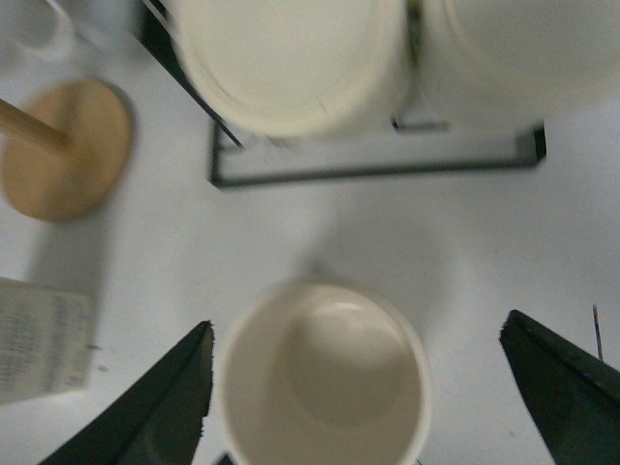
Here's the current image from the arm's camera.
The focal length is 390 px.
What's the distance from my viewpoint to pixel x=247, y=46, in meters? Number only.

0.110

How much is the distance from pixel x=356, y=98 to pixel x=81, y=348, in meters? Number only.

0.263

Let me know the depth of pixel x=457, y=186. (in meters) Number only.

0.239

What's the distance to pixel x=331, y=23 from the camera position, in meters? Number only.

0.103

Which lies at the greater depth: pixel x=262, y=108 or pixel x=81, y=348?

pixel x=81, y=348

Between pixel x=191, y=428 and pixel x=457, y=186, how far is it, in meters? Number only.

0.208

